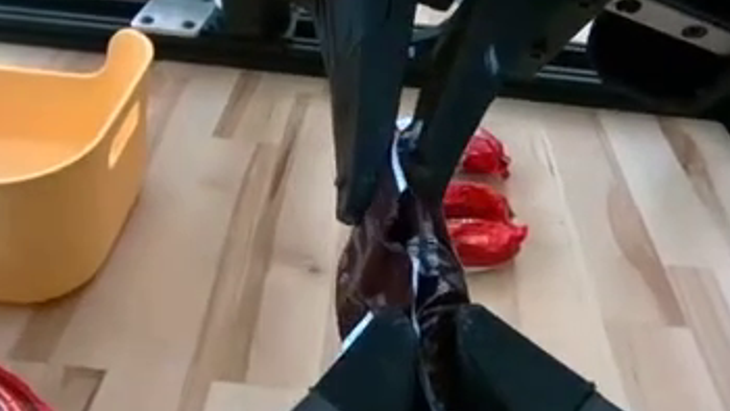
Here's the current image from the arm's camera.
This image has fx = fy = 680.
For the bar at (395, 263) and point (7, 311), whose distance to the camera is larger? Point (7, 311).
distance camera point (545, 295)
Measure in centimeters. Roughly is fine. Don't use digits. Thirty-four centimetres.
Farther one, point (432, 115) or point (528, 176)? Point (528, 176).
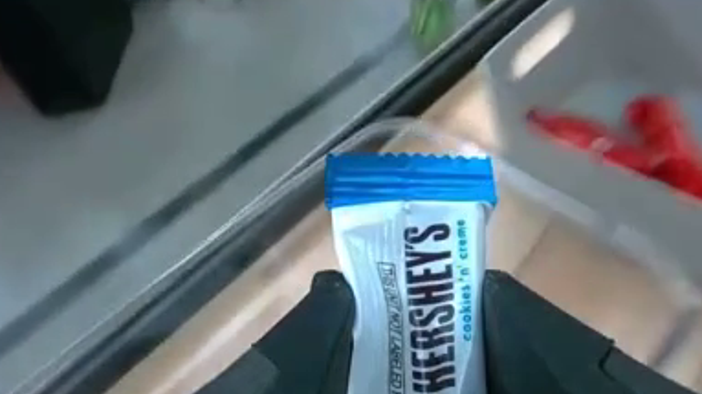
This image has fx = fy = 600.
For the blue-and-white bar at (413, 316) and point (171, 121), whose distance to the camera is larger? Point (171, 121).
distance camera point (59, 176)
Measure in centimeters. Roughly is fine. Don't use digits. Two hundred four centimetres.
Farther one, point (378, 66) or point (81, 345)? Point (378, 66).
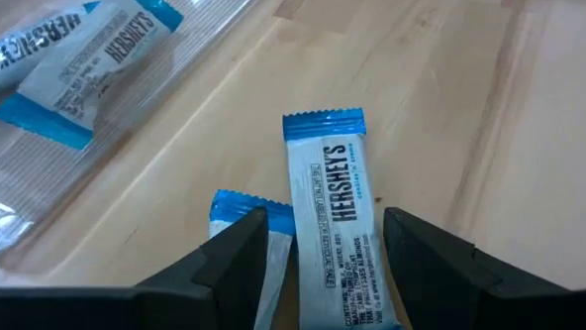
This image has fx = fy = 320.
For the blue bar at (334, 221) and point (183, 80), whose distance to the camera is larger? Point (183, 80).
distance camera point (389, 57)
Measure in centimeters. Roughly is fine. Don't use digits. Fifteen centimetres.
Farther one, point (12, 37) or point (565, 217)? Point (12, 37).
